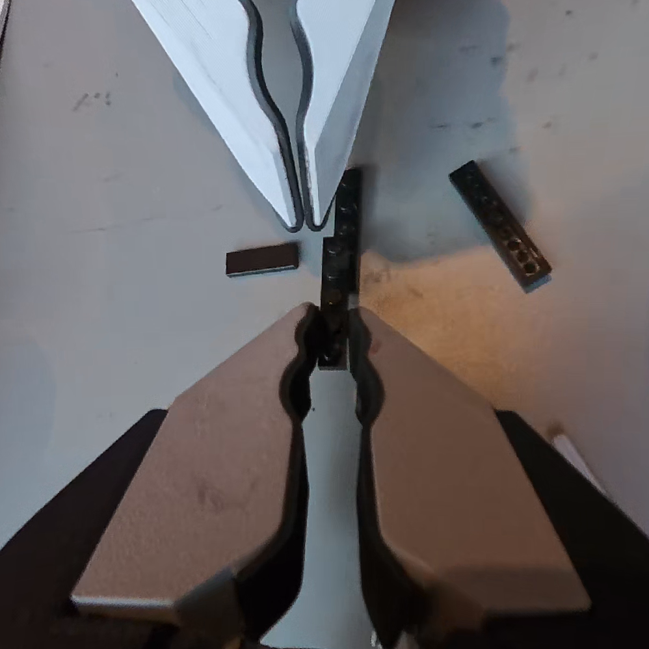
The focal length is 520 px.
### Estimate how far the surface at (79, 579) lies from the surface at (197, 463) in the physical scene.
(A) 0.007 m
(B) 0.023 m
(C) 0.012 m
(B) 0.023 m

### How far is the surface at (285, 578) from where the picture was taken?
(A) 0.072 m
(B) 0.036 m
(A) 0.072 m

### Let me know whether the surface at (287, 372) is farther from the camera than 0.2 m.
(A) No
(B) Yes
(A) No

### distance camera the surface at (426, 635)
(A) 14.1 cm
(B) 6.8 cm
(B) 6.8 cm

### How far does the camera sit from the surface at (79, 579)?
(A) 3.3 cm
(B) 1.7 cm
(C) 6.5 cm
(C) 6.5 cm

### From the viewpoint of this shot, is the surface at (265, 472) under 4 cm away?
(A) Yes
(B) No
(B) No

